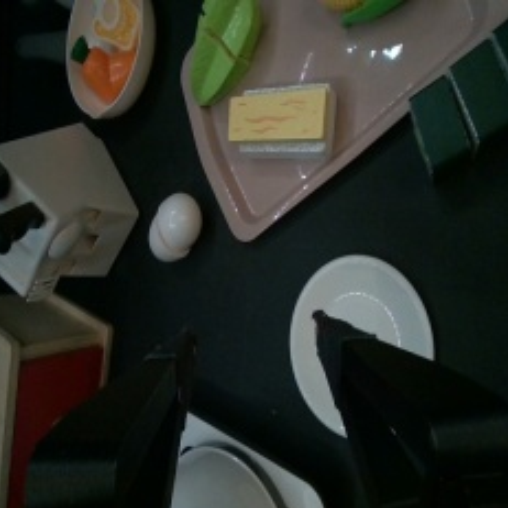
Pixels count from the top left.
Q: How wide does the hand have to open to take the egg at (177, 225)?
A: roughly 3.8 centimetres
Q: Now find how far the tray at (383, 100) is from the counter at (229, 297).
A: ~17.8 centimetres
